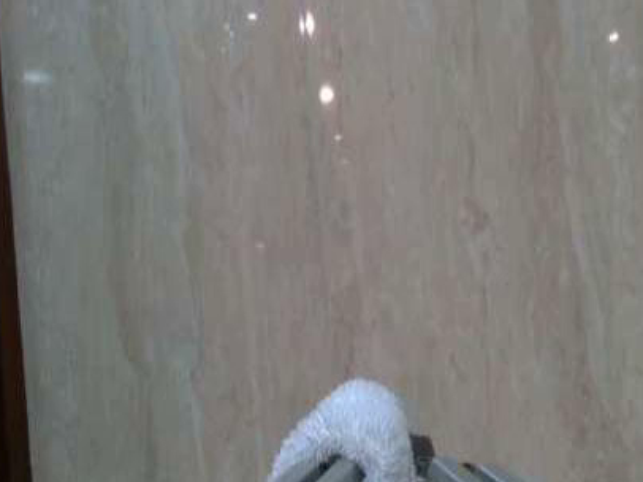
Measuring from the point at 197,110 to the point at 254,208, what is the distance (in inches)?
2.86

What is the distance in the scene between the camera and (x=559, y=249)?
0.355 metres

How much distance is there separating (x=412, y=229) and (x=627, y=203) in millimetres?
152

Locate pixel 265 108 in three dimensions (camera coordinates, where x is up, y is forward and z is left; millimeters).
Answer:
(74, 398, 41)

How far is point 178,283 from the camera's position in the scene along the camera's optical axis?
39.9cm

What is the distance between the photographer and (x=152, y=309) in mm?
401

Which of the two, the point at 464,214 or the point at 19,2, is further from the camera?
the point at 19,2

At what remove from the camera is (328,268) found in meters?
0.381

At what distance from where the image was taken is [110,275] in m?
0.408

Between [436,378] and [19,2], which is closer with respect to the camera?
[436,378]

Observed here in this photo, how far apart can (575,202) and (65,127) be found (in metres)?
0.388

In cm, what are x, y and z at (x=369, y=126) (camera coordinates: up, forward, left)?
(6.3, 38.4, -3.6)

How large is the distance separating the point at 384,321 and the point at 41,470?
278 mm

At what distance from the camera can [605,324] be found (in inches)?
13.62

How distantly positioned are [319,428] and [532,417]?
239 mm

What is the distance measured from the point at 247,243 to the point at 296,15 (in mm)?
134

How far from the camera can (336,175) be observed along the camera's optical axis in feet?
1.264

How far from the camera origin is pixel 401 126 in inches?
14.96

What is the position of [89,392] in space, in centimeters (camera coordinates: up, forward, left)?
(-8.7, 40.5, 17.7)

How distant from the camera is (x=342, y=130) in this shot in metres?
0.387
